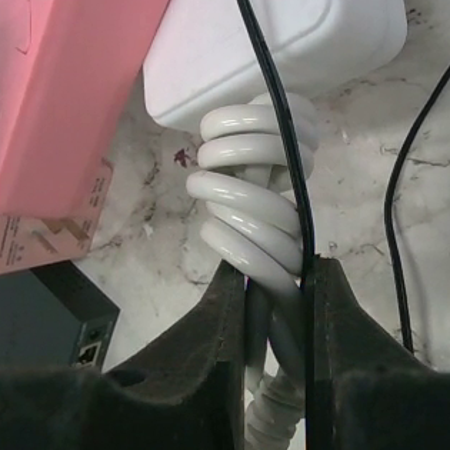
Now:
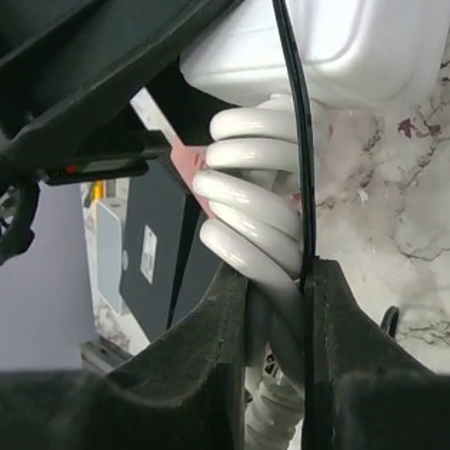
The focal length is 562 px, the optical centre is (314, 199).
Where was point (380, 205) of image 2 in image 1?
[165, 236]
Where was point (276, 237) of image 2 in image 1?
moved
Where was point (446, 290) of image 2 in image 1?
hidden
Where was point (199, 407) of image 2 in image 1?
on the gripper
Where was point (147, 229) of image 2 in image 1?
out of view
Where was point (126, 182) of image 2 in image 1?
out of view
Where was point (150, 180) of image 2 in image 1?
out of view
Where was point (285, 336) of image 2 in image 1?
moved
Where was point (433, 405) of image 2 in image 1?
on the gripper
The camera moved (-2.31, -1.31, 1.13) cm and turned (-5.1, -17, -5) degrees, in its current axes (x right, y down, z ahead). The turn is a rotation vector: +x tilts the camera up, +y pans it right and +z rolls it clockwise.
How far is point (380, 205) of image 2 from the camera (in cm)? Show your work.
In image 1: (165, 236)
Lens distortion: small
Without the rotation = (165, 236) rotated by (5.1, 17, 5) degrees = (335, 180)
Disparity in x = 335 - 380 = -45 px
Pixels from centre = 335 - 314 = 21 px
Depth = (focal length · move right - pixels from centre · move ahead) / disparity = (562 · (-2.31) - 21 · 1.13) / (-45) = (-1298.22 - 23.73) / (-45) = -1321.95 / (-45) = 29.4 cm
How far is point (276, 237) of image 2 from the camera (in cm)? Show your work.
In image 1: it moved, so can't triangulate
Estimated depth ≈ 12.9 cm
